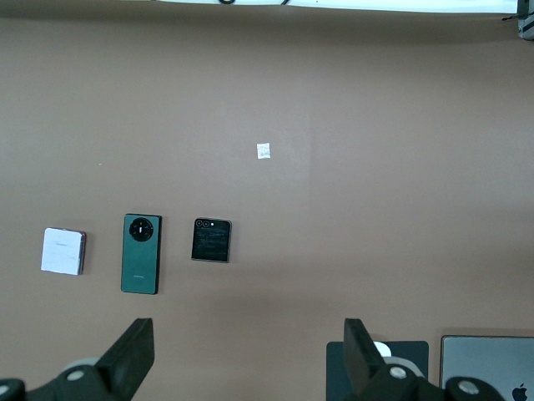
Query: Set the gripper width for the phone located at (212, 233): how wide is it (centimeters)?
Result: About 7.2 cm
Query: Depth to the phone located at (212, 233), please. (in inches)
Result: About 25.0 in
